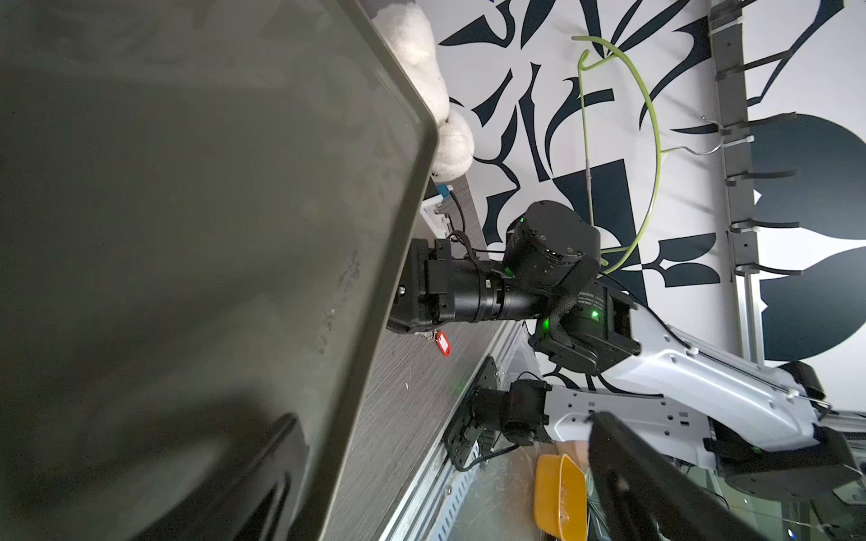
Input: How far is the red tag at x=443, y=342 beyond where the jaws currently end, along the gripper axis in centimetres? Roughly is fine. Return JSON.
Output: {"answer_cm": 34}
